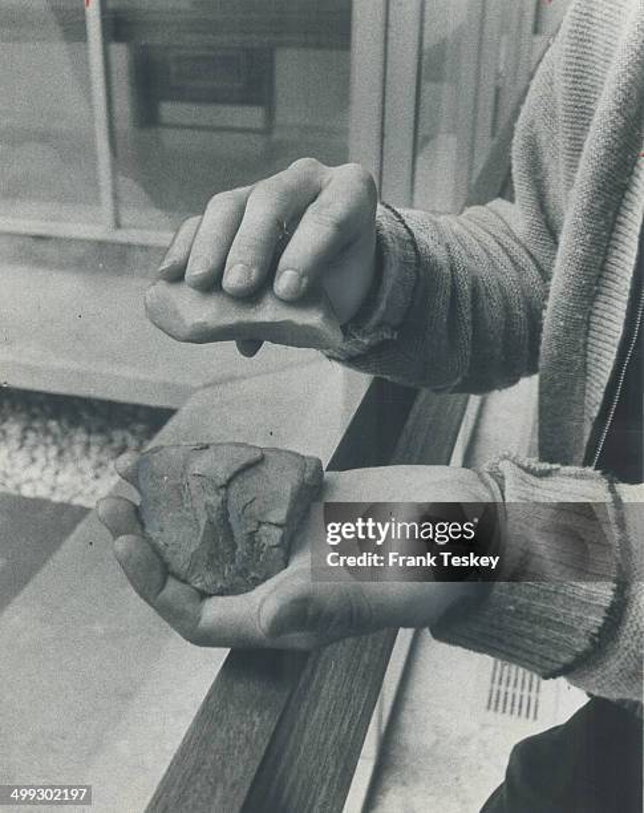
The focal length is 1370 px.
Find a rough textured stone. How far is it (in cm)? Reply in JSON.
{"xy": [241, 316], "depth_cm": 66.0}
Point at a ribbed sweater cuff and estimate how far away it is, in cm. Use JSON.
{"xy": [549, 570], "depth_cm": 66.1}
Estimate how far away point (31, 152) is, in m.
0.670
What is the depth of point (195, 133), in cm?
74.9
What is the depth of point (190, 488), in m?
0.686
